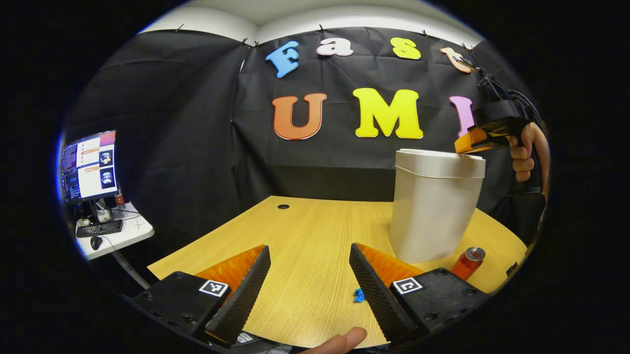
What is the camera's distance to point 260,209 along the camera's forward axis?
0.635 m

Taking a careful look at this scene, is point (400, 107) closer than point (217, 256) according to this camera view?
No

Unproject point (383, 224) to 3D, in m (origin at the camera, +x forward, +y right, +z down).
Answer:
(0.498, 0.232, 0.178)

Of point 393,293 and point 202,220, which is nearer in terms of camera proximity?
point 393,293

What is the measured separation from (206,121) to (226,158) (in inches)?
10.02

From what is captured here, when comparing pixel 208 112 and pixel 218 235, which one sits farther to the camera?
pixel 208 112

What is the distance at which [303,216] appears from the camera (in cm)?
57.7

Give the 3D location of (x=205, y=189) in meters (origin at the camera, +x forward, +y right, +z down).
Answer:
(0.692, -0.544, 0.068)

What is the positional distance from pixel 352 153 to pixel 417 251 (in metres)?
0.551

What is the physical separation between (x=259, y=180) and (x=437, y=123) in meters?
0.996

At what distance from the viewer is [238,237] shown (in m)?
0.411

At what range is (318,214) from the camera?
1.962ft

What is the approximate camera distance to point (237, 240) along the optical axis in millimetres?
393

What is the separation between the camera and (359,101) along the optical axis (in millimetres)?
701

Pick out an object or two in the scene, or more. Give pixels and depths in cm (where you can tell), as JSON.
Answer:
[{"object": "small blue scrap", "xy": [359, 295], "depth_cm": 21.0}, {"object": "counter", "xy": [303, 222], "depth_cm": 53.2}, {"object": "pop can", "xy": [467, 262]}, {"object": "monitor", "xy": [89, 165]}, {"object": "garbage bin", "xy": [435, 207], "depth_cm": 24.7}]

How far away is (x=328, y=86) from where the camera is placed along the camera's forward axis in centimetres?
72.2

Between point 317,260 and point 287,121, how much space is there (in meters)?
0.715

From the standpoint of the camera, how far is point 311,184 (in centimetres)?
79.4
